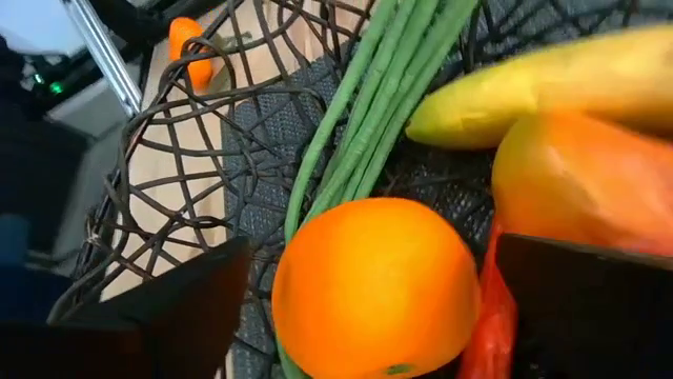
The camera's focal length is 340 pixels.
From the camera's view, which of right or left makes the statement 'the orange at (374, 290) lies to the ___ of the red chili at (494, 315)' untrue?
Right

Suppose the red chili at (494, 315) gets flicked horizontally so it leaves the picture as soon as possible. Does it go left or right?
Right

With scissors working up from the picture's bottom, which of the red-orange mango at (589, 180) or the red chili at (494, 315) do they reach first?
The red chili

The gripper is over the orange at (374, 290) and must go to the yellow banana at (547, 85). Which way across the image should it move, left or right?
Right

If you push the red-orange mango at (589, 180) sideways from its left side, as seen from the camera, does it move away from the gripper or toward the gripper?
Away from the gripper

